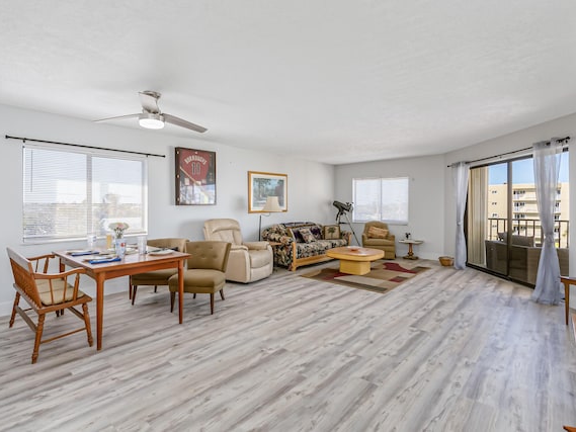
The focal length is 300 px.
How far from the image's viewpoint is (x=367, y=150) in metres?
6.41

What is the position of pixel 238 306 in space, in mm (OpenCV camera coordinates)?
(-647, 1170, 3885)

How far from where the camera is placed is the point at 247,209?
6317 millimetres

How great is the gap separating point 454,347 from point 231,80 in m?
3.25

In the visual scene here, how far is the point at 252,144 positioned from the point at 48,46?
377 centimetres

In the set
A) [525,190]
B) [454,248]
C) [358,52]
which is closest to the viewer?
[358,52]

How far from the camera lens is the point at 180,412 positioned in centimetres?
189

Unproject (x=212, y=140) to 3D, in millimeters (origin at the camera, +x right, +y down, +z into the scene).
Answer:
(-1396, -1392, 5480)

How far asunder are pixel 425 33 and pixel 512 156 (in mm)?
3982

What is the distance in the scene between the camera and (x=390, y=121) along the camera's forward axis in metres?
4.28

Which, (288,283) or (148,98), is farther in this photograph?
(288,283)

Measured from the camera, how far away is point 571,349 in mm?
2697

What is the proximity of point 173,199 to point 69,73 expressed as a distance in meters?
2.63

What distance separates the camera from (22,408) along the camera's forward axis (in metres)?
1.92

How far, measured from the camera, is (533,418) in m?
1.84

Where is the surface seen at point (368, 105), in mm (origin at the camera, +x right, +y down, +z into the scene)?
(973, -1329, 3616)

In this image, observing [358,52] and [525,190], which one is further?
[525,190]

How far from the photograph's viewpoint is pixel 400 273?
5672 millimetres

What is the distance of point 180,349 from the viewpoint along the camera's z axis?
8.92 ft

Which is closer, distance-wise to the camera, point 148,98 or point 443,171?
point 148,98

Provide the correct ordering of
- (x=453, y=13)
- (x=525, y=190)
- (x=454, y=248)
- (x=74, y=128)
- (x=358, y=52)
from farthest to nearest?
(x=454, y=248), (x=525, y=190), (x=74, y=128), (x=358, y=52), (x=453, y=13)

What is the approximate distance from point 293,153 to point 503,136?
3955 millimetres

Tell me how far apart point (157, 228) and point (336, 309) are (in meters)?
3.15
